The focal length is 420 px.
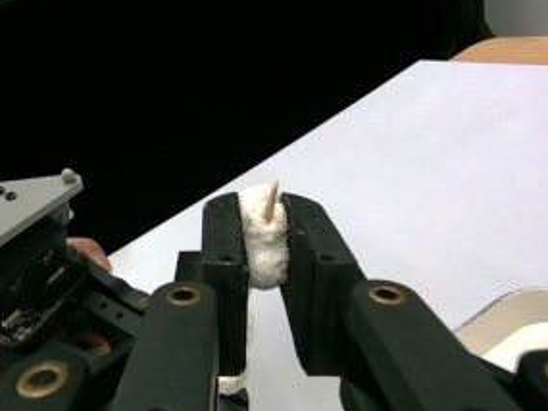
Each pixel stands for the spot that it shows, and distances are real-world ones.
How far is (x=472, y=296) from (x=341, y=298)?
0.657 ft

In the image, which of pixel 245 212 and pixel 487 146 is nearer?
pixel 245 212

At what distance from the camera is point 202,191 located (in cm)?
120.1

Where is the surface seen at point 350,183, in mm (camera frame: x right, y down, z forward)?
(69, -21, 399)

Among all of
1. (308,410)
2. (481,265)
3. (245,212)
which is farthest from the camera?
(481,265)

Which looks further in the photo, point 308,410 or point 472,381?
point 308,410

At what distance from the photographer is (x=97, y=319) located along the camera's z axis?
179mm

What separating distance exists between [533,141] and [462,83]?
0.151 meters

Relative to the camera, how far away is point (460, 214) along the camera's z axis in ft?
1.014

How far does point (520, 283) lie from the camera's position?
0.808ft

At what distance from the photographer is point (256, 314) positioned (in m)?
0.307

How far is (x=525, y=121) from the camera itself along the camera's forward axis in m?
0.365

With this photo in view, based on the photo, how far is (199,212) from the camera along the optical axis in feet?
1.534

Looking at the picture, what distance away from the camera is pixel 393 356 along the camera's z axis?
5.8 cm

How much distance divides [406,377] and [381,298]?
0.020 metres

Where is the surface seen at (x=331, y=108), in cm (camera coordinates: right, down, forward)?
(16.9, -29.3, 129.1)

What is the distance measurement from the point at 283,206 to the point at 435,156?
0.960 feet

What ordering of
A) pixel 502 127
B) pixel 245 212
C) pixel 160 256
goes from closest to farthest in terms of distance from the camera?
pixel 245 212, pixel 502 127, pixel 160 256

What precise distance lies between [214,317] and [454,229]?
26.7cm

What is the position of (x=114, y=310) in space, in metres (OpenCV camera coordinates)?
(-0.071, 0.047, 0.180)

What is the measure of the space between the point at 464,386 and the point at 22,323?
0.170 meters

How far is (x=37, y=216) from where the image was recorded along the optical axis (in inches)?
6.23

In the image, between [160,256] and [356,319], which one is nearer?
[356,319]
